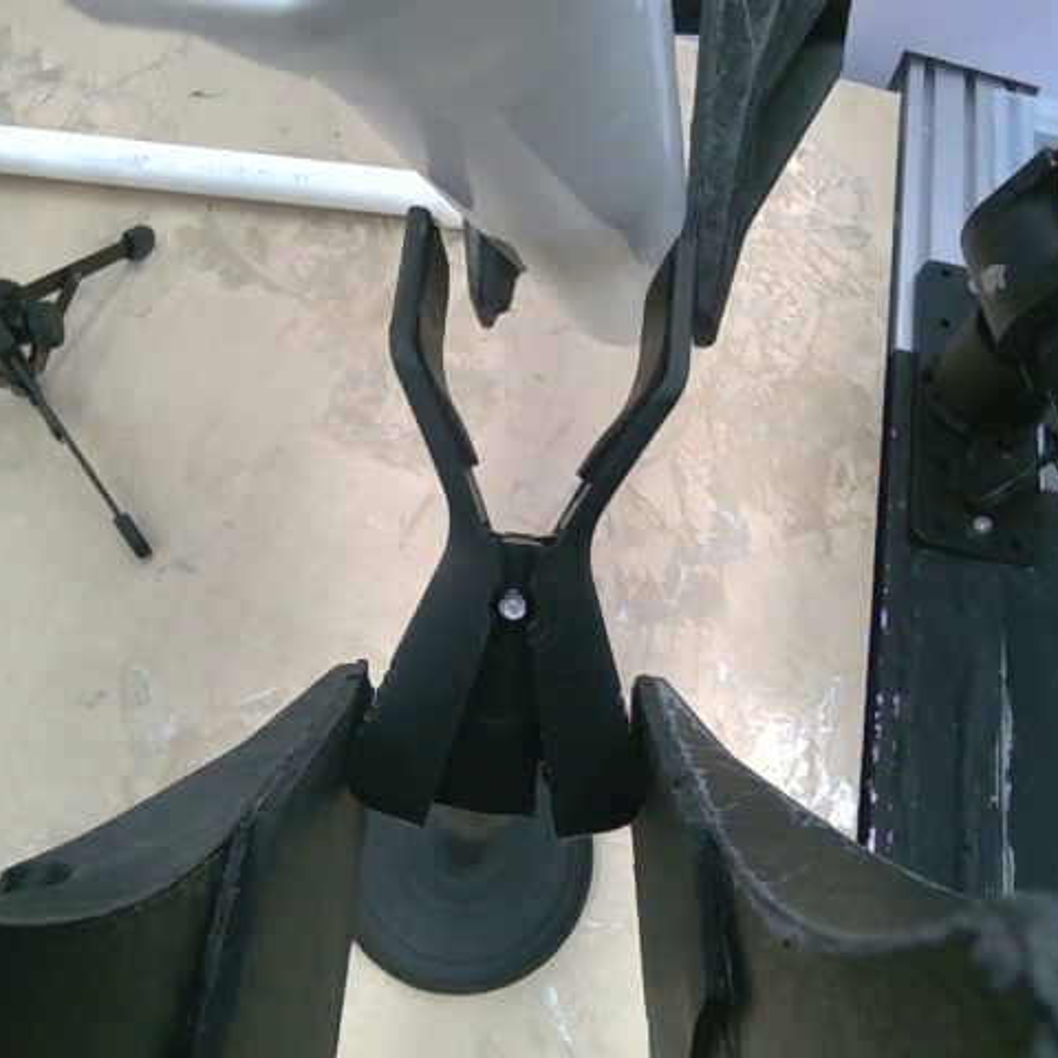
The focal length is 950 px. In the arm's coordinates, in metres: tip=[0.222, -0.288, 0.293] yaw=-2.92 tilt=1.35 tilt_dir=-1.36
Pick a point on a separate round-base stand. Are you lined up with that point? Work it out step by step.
Separate round-base stand: at (472, 880)
Spot straight below the gripper: (503, 692)
Error right in the image: about -0.003 m
Error up in the image: about 0.013 m (measured parallel to the ground, though from here the point appears below the landing spot)
Image right, in the arm's axes = (cos(yaw), sin(yaw)) = (cos(-2.92), sin(-2.92)) = (-0.976, -0.220)
Image up, in the arm's axes = (-sin(yaw), cos(yaw)) = (0.220, -0.976)
Move = error right * image right + error up * image up = -0.003 * (-0.976, -0.220) + 0.013 * (0.220, -0.976) = (0.006, -0.012) m
Goal = tip + move = (0.222, -0.288) + (0.006, -0.012) = (0.228, -0.300) m
Distance to move = sqrt(0.006^2 + (-0.012)^2) = 0.013 m
Lined up (within 0.02 m)? 0.013 < 0.02, so yes
